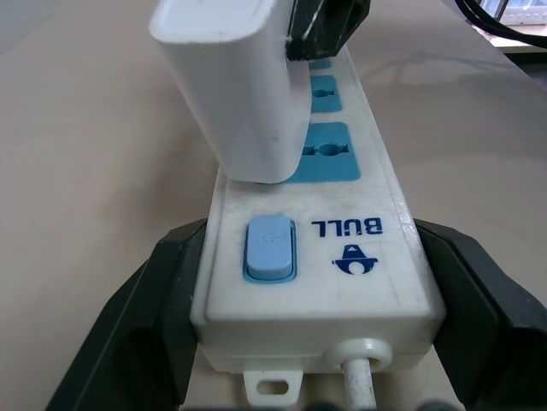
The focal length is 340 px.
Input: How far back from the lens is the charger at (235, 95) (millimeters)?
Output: 65
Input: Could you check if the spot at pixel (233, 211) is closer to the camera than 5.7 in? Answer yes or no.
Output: Yes.
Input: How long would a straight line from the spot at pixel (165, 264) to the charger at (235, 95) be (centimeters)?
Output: 3.9
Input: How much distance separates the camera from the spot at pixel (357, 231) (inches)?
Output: 3.5
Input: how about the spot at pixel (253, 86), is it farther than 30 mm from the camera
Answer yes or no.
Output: Yes.
